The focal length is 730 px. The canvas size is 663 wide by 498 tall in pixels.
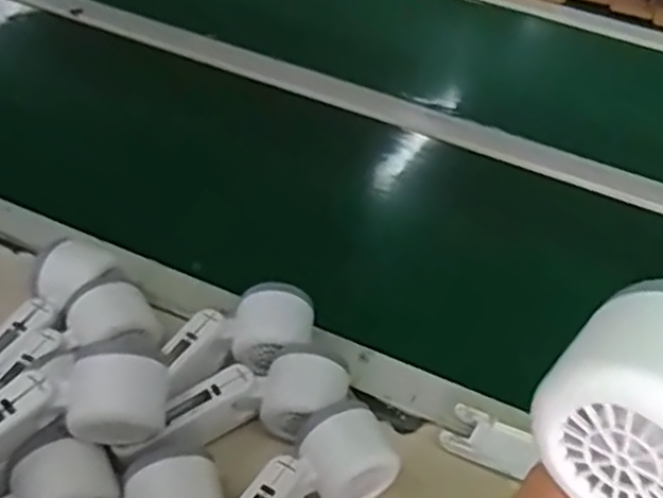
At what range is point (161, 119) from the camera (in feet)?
3.550

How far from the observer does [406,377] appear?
1.864 feet

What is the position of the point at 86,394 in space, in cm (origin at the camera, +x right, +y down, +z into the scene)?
(-14.9, 9.2, 46.6)

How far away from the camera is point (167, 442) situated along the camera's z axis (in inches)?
19.46

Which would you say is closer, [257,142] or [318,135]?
[257,142]

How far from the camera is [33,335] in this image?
549 millimetres

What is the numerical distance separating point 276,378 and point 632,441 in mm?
361

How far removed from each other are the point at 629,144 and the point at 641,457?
1.468 m

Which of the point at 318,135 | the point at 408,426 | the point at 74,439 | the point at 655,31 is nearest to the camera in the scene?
the point at 74,439

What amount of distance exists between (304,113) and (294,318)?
0.748m

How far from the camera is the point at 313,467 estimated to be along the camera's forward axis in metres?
0.472

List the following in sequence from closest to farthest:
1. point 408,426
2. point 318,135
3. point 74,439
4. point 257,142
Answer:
point 74,439 < point 408,426 < point 257,142 < point 318,135

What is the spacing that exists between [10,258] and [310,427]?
319mm

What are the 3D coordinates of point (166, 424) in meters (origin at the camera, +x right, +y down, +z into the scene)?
(-0.107, 0.117, 0.490)

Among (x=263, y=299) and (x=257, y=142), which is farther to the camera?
(x=257, y=142)

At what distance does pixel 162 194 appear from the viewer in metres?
1.165

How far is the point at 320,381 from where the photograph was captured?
511 mm

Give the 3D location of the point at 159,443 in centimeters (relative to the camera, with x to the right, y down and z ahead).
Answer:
(-11.1, 13.0, 49.1)

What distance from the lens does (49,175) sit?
3.456ft

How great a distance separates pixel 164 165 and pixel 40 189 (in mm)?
172

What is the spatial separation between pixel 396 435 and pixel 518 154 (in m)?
0.463

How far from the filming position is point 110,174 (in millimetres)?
1101

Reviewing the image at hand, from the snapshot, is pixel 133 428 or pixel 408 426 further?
pixel 408 426
